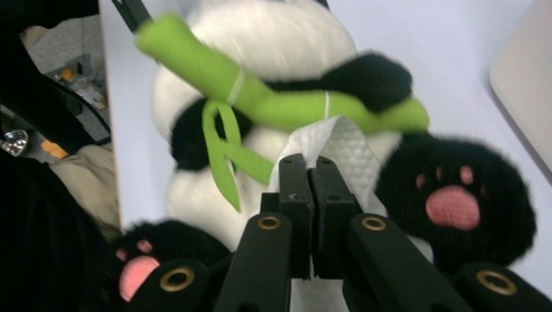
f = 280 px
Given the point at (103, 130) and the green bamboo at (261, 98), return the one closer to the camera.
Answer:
The green bamboo at (261, 98).
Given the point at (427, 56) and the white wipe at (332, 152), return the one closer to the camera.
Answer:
The white wipe at (332, 152).
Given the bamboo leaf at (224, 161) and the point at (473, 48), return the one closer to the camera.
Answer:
The bamboo leaf at (224, 161).
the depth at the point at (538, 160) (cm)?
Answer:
Around 20.0 cm.
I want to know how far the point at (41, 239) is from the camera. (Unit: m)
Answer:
Around 0.283 m.
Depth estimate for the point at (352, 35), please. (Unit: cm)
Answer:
Around 27.4 cm.
